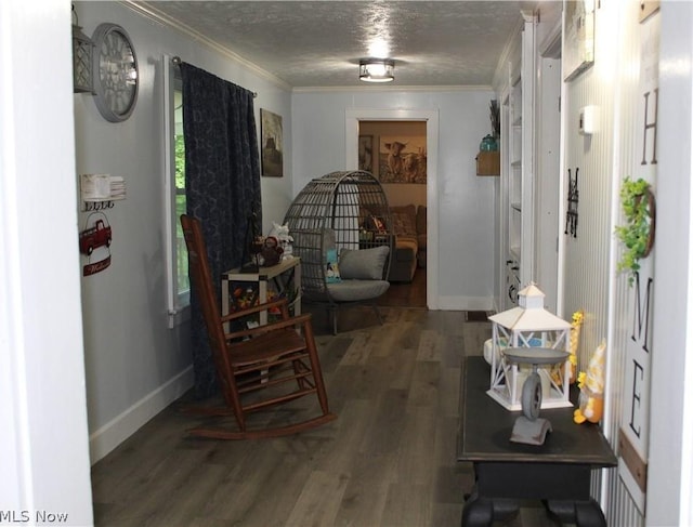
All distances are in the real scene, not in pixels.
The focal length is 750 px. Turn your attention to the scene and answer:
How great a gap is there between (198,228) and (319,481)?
1324mm

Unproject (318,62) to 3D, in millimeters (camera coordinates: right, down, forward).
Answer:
(-222, -1618, 6051)

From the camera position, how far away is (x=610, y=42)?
206 cm

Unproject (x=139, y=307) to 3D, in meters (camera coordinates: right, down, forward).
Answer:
(-1.09, 0.23, 3.97)

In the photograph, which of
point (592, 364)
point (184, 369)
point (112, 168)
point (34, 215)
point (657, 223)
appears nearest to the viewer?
point (34, 215)

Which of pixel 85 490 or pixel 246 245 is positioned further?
pixel 246 245

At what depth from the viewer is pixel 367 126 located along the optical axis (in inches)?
438

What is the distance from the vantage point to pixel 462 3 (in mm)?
4039

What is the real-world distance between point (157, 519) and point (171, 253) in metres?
1.79

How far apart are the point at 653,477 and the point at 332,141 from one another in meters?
6.76

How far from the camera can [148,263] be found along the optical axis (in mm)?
4086

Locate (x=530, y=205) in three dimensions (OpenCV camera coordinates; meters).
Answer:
(0.99, -0.31, 4.05)

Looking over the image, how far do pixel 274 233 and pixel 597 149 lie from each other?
3.84m

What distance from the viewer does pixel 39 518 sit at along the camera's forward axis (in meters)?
0.89

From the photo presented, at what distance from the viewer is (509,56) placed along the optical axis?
5.30m

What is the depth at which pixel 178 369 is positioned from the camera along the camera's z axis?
14.9 ft

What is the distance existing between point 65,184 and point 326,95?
6.85 meters

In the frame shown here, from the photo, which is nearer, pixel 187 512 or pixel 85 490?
pixel 85 490

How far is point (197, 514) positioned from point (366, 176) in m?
4.79

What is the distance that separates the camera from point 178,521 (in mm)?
2850

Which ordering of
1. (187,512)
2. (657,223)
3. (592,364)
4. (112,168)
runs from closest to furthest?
(657,223) → (592,364) → (187,512) → (112,168)

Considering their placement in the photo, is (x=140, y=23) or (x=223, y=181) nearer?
(x=140, y=23)

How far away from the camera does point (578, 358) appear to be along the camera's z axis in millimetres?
2584
